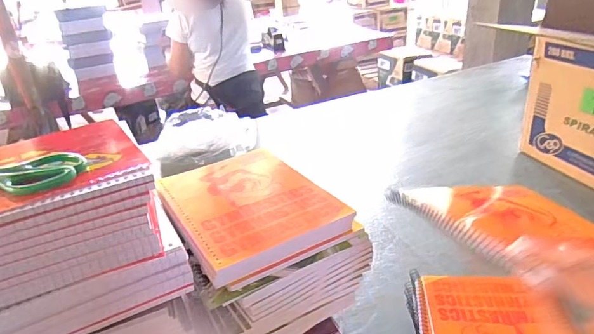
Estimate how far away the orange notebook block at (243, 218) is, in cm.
45.0
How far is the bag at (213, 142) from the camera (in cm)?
124.1
